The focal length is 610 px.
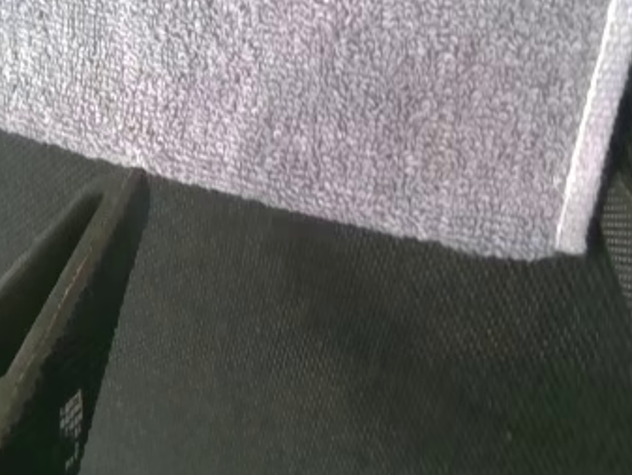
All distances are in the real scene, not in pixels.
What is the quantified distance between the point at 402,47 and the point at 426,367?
0.08 metres

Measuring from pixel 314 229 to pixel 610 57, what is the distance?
7.6 cm

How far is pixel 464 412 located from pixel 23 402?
4.19 inches

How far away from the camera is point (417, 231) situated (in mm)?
139

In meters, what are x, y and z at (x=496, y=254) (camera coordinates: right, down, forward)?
(0.040, 0.004, 0.134)

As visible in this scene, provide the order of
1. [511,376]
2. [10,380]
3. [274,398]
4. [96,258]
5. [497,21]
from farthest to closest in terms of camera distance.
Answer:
[274,398]
[511,376]
[497,21]
[96,258]
[10,380]

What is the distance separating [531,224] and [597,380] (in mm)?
39

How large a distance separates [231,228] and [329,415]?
0.06 metres

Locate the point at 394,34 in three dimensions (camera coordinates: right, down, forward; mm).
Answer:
(17, -43, 128)

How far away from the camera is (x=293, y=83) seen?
0.14 m

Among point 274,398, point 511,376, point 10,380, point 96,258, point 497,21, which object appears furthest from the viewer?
point 274,398

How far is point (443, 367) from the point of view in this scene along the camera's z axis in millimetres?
149

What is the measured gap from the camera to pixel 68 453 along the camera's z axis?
0.292 feet

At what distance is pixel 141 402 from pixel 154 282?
43 mm

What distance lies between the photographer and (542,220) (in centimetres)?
12.7

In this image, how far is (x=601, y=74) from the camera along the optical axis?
4.55 inches

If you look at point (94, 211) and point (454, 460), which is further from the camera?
point (454, 460)

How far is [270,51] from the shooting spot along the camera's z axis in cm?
13.9

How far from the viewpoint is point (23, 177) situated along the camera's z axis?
0.608 ft

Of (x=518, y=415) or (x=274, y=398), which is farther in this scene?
(x=274, y=398)

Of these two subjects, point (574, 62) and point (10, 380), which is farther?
point (574, 62)

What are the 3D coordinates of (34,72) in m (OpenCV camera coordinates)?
(-0.077, -0.045, 0.166)

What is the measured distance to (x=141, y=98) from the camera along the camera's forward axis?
0.512 feet
